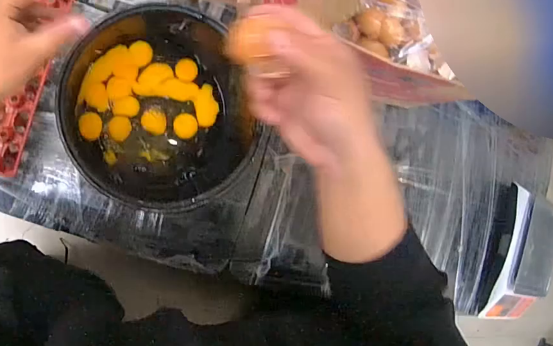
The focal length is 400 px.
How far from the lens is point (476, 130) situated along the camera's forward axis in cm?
87.6

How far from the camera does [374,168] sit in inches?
10.55

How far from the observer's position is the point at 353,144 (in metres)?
0.254

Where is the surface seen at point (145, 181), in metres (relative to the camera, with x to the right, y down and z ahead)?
(-0.171, 0.012, 0.500)

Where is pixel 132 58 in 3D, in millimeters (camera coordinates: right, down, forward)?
(-188, -154, 488)

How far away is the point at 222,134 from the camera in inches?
21.41

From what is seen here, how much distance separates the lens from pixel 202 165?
20.87 inches

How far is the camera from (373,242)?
0.295m

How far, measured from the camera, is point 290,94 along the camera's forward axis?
26.6 cm

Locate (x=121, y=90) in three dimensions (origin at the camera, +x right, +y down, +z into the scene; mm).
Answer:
(-201, -108, 481)

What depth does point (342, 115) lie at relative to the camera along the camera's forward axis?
0.795 feet

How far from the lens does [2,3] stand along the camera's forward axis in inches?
8.64
